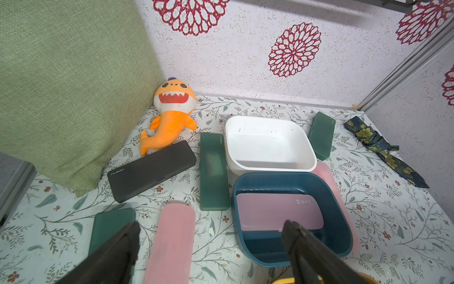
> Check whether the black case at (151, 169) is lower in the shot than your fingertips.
no
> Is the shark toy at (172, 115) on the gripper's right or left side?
left
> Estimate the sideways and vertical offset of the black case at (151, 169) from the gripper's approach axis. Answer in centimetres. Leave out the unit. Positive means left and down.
(14.9, 13.6)
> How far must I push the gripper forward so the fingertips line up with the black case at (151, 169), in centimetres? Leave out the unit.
24.0
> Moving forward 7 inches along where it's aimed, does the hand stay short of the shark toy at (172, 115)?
yes
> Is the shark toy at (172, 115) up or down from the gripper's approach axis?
down
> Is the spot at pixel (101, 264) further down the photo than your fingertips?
yes
